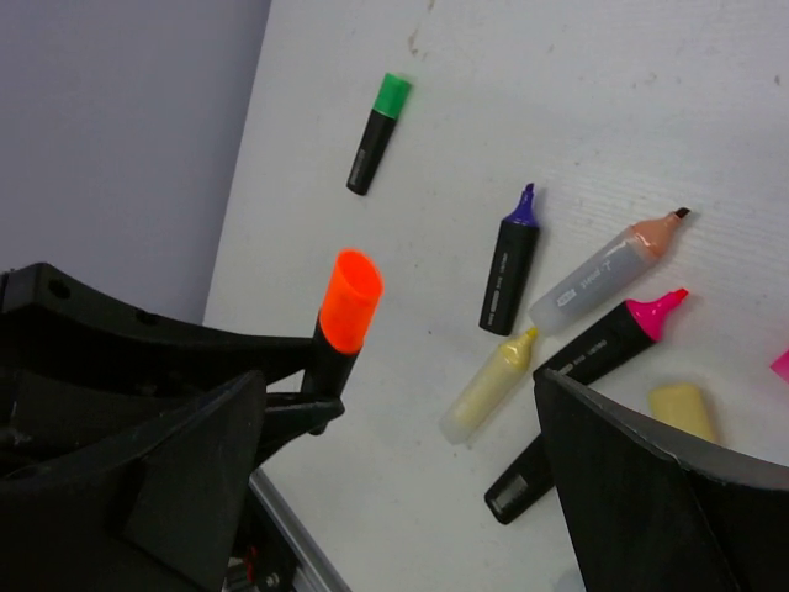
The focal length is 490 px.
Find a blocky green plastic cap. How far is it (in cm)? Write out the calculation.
Pixel: (392, 93)
Edges: (384, 113), (399, 78)
Size in the image = sqrt((399 - 384)^2 + (113 - 78)^2) = 38 px
True size ≈ 3.0 cm
Depth = focal length * true size / size in the image = 490 * 3.0 / 38 = 38.7 cm
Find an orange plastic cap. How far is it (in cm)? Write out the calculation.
Pixel: (354, 290)
Edges: (336, 348), (365, 255)
Size in the image = sqrt((365 - 336)^2 + (348 - 255)^2) = 97 px
True size ≈ 3.7 cm
Depth = focal length * true size / size in the image = 490 * 3.7 / 97 = 18.7 cm
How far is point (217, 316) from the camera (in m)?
0.663
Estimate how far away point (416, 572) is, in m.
0.370
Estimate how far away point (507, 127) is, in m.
0.333
